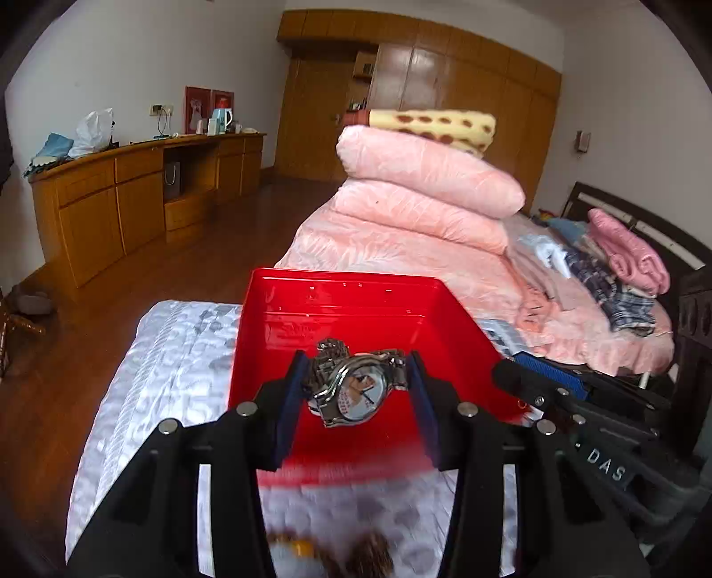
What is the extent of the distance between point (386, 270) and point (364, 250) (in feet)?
0.266

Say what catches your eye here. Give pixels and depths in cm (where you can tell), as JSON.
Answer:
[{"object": "wooden sideboard", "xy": [134, 200], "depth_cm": 106.7}, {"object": "yellow spotted blanket", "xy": [436, 127], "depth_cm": 75.9}, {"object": "silver metal-band wristwatch", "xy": [354, 385]}, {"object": "red box", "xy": [338, 289], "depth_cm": 34.7}]

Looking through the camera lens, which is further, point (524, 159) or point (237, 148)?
point (524, 159)

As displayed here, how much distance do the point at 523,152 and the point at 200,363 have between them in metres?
3.726

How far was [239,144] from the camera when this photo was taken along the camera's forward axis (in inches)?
77.97

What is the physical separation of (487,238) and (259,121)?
3302 mm

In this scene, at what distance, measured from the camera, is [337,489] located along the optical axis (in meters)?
0.177

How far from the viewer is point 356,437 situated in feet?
0.727

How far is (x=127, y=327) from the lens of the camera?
80.3 cm

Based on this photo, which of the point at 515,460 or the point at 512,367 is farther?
the point at 512,367

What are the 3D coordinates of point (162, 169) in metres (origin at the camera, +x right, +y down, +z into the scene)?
(-1.178, -0.741, 1.215)

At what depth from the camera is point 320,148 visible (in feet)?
11.355

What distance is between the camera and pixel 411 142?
76.1cm

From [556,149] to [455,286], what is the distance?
3.169m

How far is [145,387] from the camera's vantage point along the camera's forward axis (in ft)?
0.663

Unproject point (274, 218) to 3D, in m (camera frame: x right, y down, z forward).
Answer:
(-0.662, -0.588, 2.057)

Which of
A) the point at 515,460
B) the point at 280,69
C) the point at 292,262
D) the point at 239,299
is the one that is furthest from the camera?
the point at 280,69

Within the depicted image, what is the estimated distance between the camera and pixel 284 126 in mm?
3390
